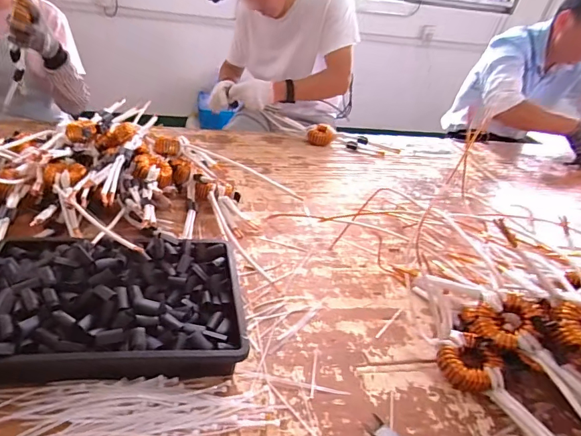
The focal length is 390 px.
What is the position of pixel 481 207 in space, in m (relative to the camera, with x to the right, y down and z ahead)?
(0.443, -0.016, 1.008)

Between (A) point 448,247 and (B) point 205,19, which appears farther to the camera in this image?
(B) point 205,19

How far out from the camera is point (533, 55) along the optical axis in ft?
4.724

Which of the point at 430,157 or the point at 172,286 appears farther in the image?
the point at 430,157

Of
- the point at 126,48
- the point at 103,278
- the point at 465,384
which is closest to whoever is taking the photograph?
the point at 103,278

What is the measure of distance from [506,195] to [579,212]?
16.6 centimetres

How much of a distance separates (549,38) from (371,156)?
720mm

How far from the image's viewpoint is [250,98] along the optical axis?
3.902 ft

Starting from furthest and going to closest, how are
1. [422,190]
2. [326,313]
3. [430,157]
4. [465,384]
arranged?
1. [430,157]
2. [422,190]
3. [326,313]
4. [465,384]

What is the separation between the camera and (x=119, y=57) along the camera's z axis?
7.943 ft

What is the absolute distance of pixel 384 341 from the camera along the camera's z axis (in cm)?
60.9

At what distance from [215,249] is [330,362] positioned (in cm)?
25.0

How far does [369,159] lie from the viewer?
1212 mm

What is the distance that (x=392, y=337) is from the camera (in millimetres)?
621

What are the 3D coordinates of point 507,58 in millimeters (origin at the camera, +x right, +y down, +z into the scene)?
(667, -491, 1400)

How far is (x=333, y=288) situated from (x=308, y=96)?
29.58 inches

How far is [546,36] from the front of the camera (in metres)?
1.444

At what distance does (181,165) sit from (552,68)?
53.30 inches

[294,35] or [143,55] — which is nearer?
[294,35]

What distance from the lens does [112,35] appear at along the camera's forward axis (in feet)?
7.703

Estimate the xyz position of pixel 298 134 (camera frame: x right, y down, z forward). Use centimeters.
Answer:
(1.3, -24.9, 123.6)

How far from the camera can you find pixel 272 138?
4.025ft

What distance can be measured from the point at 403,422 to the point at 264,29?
1.200 metres
